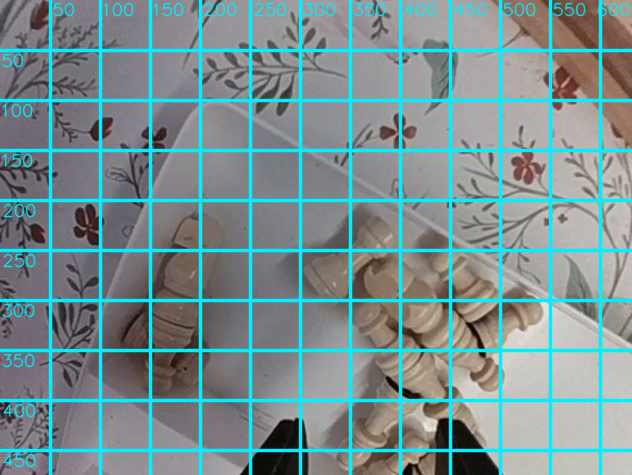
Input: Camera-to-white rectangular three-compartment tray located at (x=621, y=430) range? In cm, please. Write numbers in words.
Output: sixteen centimetres
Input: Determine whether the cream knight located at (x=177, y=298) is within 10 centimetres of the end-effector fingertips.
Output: yes
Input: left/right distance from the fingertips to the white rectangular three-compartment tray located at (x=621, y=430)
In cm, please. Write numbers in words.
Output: right by twelve centimetres
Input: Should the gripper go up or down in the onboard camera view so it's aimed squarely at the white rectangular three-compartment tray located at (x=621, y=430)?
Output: down
